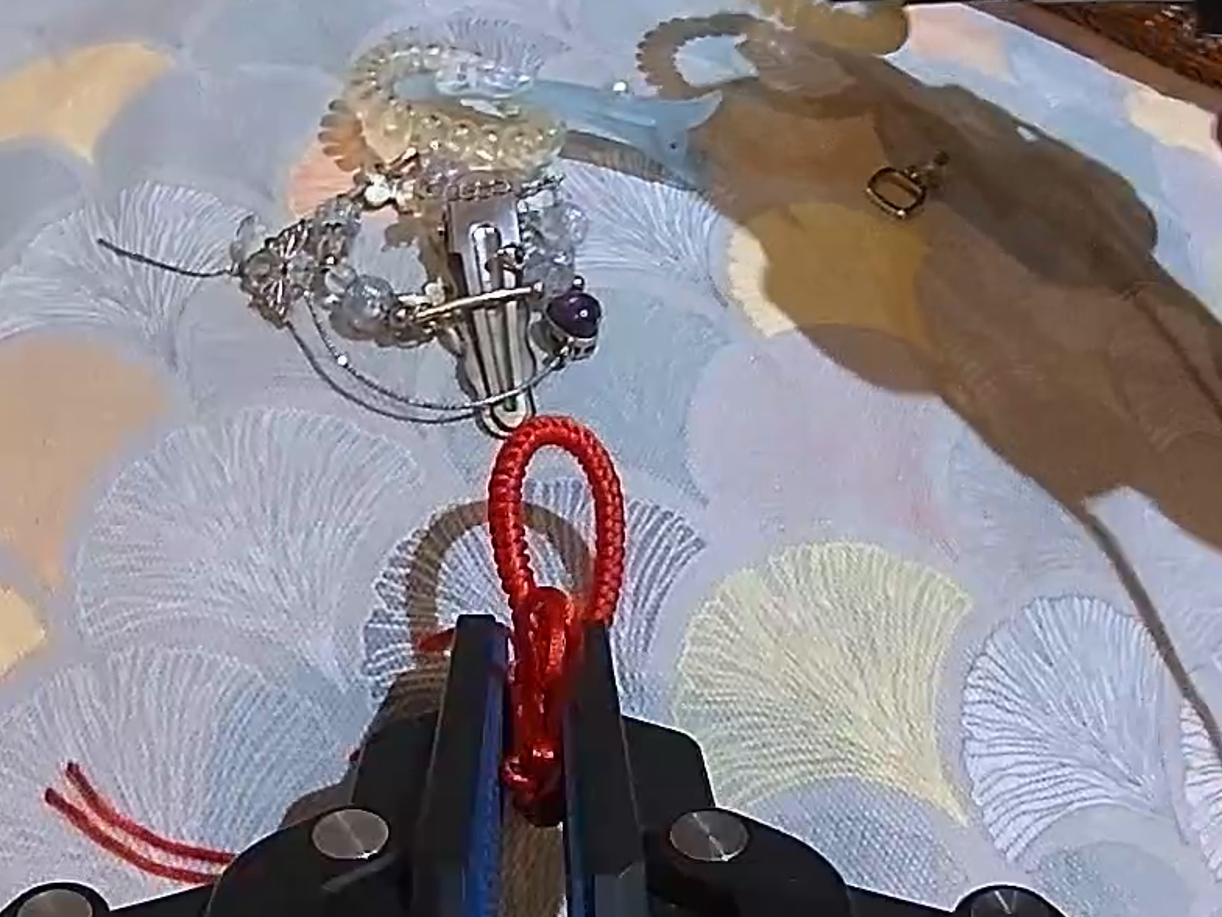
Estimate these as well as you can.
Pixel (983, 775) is 0 cm above the table.
